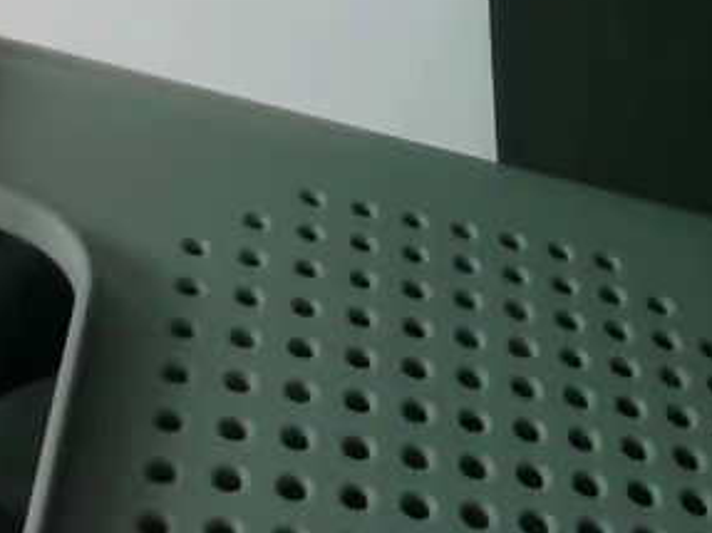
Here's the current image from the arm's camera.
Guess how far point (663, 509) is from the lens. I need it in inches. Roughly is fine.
9 inches
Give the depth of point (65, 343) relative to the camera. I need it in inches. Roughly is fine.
10 inches
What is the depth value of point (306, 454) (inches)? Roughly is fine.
9 inches
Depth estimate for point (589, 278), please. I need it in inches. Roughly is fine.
11 inches
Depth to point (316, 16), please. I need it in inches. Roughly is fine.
25 inches
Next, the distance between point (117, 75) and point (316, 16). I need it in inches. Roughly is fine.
15 inches
